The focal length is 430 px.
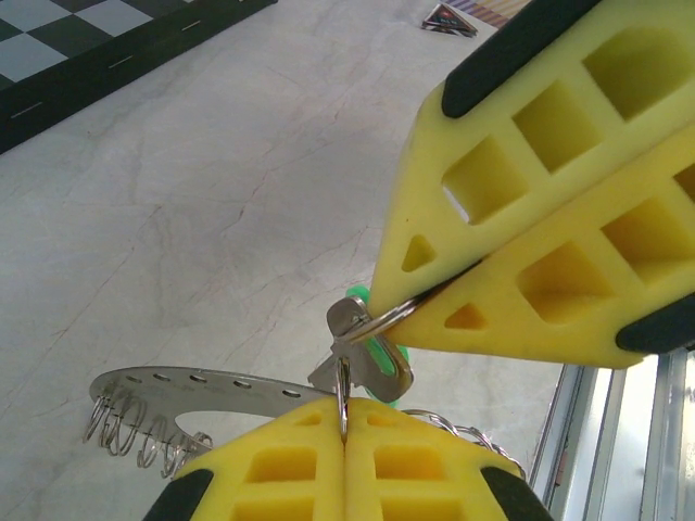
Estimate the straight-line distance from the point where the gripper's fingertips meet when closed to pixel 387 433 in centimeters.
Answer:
2.1

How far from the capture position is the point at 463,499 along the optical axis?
0.058m

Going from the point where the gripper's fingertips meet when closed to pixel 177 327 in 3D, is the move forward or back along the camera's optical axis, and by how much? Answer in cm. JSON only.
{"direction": "forward", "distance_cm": 14.9}

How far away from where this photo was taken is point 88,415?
0.683 ft

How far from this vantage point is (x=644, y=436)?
0.260 m

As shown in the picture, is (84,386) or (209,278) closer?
(84,386)

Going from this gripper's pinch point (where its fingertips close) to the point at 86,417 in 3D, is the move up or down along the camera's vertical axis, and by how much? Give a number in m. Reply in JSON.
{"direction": "down", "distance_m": 0.041}

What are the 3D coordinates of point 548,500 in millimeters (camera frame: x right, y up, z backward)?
(113, -130, -230)

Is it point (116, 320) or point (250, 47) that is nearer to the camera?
point (116, 320)

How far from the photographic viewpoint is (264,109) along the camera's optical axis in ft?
1.187

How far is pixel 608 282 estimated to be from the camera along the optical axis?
0.198 ft

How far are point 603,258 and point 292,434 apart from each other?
0.057 meters

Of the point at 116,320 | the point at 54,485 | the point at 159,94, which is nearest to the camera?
the point at 54,485

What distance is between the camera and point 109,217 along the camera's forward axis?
27.2 centimetres

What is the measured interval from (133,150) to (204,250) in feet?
0.339

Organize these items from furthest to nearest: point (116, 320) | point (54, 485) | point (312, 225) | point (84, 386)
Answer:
point (312, 225)
point (116, 320)
point (84, 386)
point (54, 485)

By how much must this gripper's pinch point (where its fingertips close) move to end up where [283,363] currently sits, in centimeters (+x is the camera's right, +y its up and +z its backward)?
(-3.3, -2.2, -15.0)

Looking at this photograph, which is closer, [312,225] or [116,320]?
[116,320]

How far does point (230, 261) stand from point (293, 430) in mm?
208

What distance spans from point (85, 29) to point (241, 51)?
13.4cm

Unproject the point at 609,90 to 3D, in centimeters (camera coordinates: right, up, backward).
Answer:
(4.0, 2.5, -6.2)

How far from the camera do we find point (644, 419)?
267 millimetres

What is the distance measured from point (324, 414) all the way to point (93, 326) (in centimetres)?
20.0

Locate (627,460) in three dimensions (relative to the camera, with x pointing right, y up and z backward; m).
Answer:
(0.169, -0.118, -0.249)

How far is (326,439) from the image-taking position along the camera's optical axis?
0.238 ft

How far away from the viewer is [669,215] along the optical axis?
5.6 centimetres
